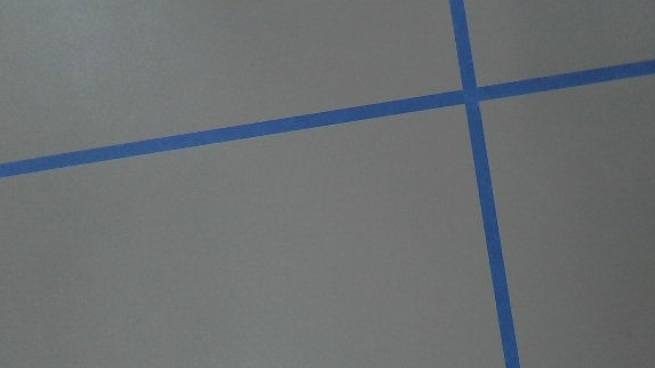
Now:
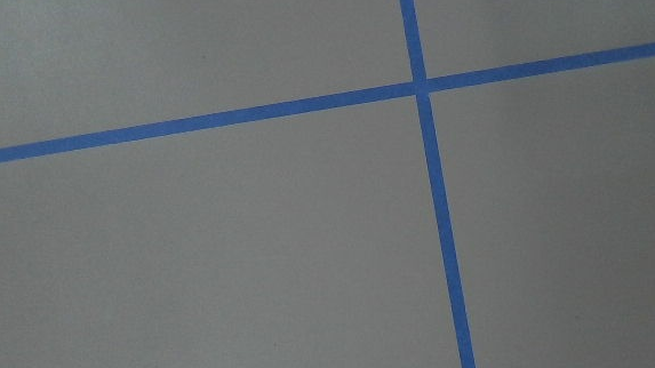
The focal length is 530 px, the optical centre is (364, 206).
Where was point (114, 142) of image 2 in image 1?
[165, 149]
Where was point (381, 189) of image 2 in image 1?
[428, 198]
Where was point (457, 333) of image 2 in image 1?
[504, 343]
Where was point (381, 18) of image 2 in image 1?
[430, 26]
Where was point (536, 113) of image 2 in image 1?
[587, 123]
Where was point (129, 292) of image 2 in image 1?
[179, 297]
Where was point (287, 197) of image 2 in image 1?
[334, 205]
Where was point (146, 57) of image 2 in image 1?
[197, 65]
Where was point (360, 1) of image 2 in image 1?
[410, 9]
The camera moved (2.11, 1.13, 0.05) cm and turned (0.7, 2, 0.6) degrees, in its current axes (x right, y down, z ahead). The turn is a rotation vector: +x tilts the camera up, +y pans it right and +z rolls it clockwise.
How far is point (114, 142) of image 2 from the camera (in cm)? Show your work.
Same point in image 1: (165, 149)
Lens distortion: small
Corrected for the turn = (165, 149) rotated by (-0.7, -2, -0.6) degrees = (143, 157)
Disparity in x = 143 − 114 = 29 px
Pixels from centre = 143 − 364 = -221 px
Depth = (focal length × move right − pixels from centre × move ahead) ÷ disparity = (530 × 2.11 − (-221) × 0.05) ÷ 29 = (1118.3 − (-11.05)) ÷ 29 = 1129.35 ÷ 29 = 38.9 cm
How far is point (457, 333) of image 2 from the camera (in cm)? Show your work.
Same point in image 1: (504, 343)
Lens distortion: small
Corrected for the turn = (504, 343) rotated by (-0.7, -2, -0.6) degrees = (486, 347)
Disparity in x = 486 − 457 = 29 px
Pixels from centre = 486 − 364 = 122 px
Depth = (focal length × move right − pixels from centre × move ahead) ÷ disparity = (530 × 2.11 − 122 × 0.05) ÷ 29 = (1118.3 − 6.1) ÷ 29 = 1112.2 ÷ 29 = 38.4 cm
